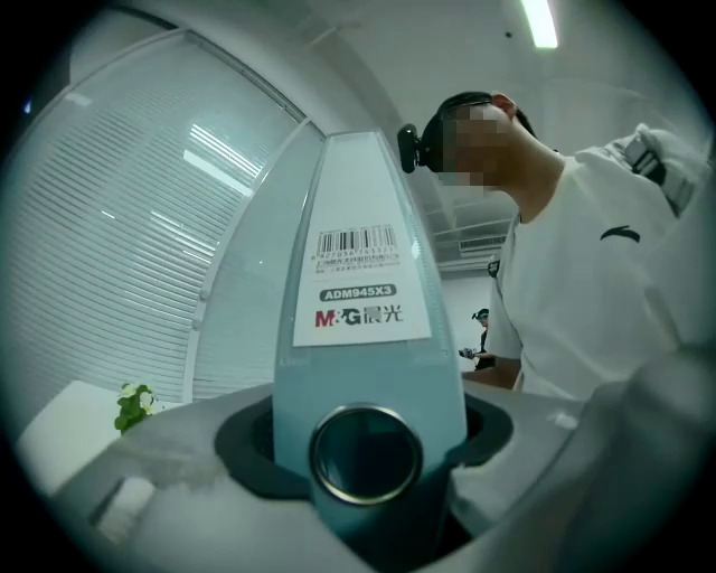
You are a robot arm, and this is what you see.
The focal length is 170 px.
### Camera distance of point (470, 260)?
Around 98.8 in.

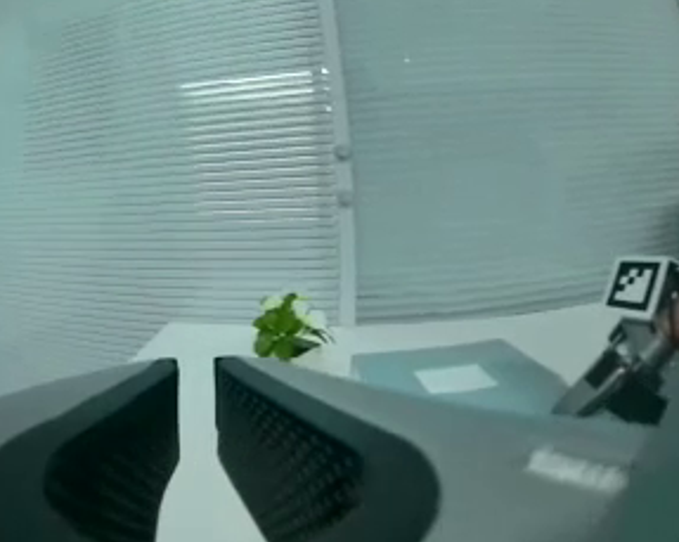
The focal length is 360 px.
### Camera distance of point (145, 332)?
Around 31.6 in.

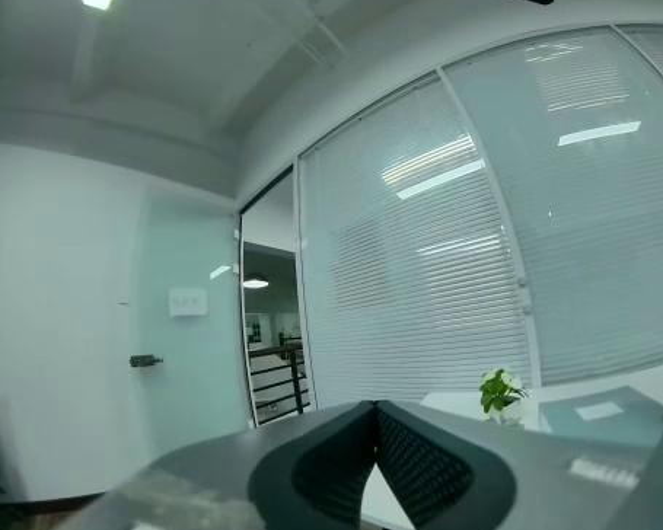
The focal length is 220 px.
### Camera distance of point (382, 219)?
Around 40.2 in.

